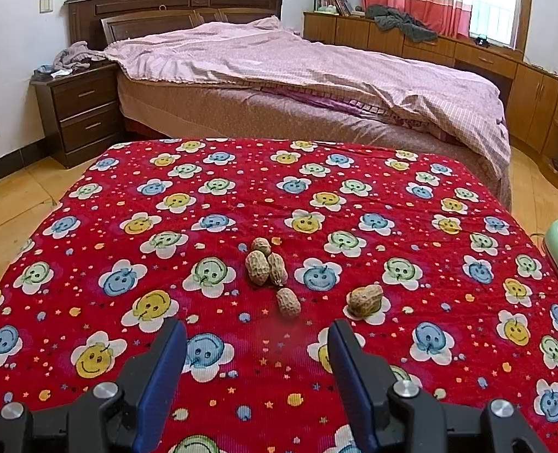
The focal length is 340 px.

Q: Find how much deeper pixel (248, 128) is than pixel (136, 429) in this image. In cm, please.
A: About 116.4 centimetres.
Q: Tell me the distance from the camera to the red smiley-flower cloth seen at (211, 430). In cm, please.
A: About 15.8 centimetres.
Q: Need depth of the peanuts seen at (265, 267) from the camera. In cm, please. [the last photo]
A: About 25.5 centimetres.
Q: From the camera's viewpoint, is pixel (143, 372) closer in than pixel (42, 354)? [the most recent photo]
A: Yep.
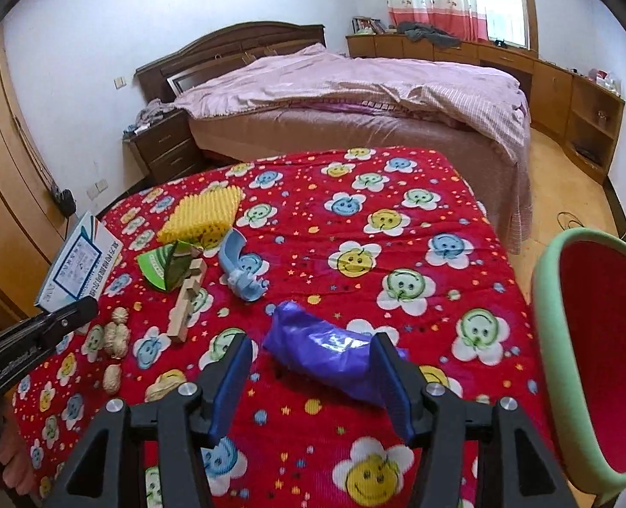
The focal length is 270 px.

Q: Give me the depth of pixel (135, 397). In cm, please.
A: About 13.9 centimetres.
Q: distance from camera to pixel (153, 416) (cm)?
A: About 6.1 centimetres.
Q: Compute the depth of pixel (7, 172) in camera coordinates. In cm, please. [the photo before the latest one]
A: About 152.2 centimetres.
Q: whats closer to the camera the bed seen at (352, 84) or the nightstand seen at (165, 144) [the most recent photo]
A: The bed.
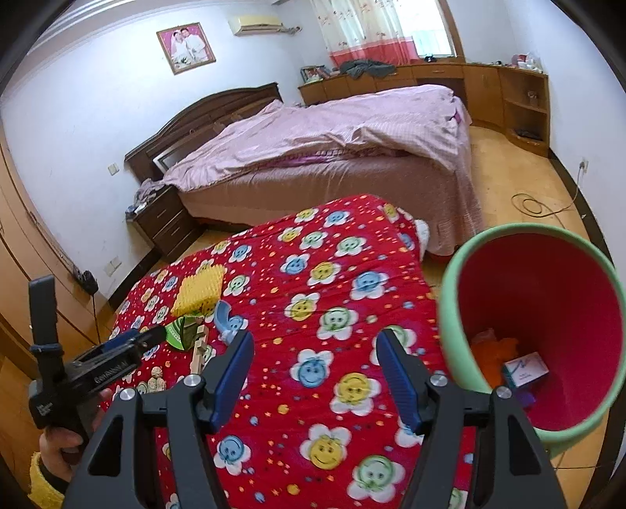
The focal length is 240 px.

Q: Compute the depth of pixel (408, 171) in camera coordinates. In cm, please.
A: About 67.0 centimetres.
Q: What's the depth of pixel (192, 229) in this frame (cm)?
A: About 178.9 centimetres.
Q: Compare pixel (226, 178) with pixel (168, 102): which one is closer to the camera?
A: Pixel (226, 178).
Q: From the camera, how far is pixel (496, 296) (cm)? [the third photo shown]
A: About 26.6 centimetres.
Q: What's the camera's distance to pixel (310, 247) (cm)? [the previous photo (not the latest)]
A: About 21.4 centimetres.
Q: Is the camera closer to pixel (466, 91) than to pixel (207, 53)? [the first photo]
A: Yep.
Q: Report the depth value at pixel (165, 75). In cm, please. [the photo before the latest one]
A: About 146.1 centimetres.
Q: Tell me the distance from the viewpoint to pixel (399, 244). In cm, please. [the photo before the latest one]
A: About 19.8 centimetres.
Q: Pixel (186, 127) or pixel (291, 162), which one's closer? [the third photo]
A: Pixel (291, 162).
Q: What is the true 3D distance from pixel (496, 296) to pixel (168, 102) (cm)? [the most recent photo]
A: About 266.5 centimetres.
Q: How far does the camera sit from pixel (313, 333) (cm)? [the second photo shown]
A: About 13.5 centimetres.
